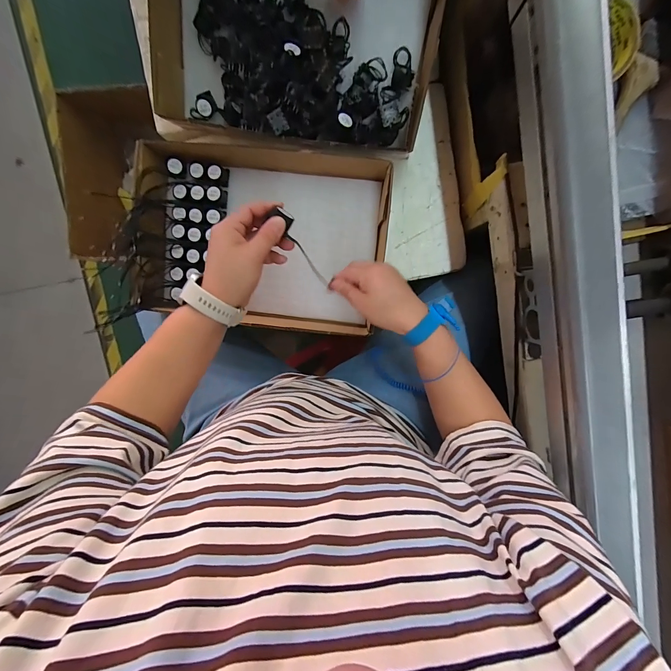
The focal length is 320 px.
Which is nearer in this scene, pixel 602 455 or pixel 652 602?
pixel 602 455

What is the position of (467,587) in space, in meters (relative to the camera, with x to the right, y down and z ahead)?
(0.078, 0.150, 0.189)

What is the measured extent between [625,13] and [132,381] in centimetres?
59.9

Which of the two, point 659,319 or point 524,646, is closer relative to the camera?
point 524,646

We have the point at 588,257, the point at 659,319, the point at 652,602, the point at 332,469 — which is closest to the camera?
the point at 332,469

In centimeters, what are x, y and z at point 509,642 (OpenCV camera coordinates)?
(9.3, 16.3, 16.9)

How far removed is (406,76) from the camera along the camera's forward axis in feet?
1.390

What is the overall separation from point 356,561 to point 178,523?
0.111m

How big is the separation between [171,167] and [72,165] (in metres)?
0.348

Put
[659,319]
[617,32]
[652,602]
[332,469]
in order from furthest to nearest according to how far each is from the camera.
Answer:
[652,602]
[659,319]
[617,32]
[332,469]

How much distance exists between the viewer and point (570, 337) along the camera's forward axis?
290 mm

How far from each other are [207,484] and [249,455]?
0.040 meters

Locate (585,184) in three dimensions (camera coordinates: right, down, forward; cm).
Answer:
(20.8, -12.6, 26.5)

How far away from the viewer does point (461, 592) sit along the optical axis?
187 millimetres

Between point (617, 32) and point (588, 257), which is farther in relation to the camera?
point (617, 32)

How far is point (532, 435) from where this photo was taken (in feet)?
1.312

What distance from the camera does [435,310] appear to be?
0.359m

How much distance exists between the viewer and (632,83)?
32.3 centimetres

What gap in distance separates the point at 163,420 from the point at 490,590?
12.36 inches

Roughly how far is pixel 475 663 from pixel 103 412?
34.0 centimetres

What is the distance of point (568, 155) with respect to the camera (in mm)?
263

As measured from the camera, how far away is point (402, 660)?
0.158m

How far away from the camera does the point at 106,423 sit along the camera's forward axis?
0.990 feet
